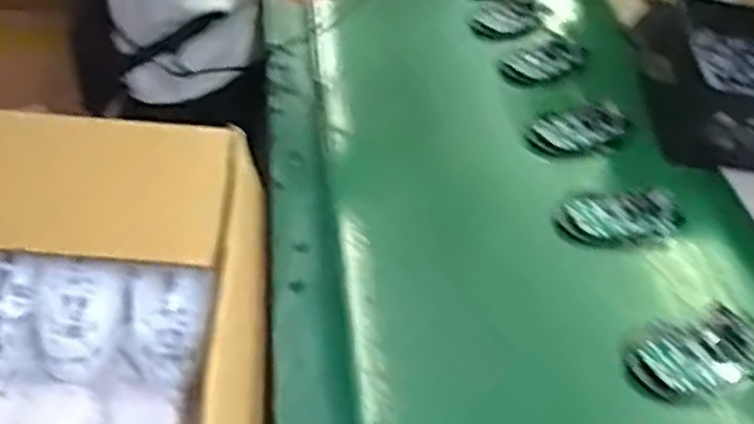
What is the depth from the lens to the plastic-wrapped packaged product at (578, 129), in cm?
84.3
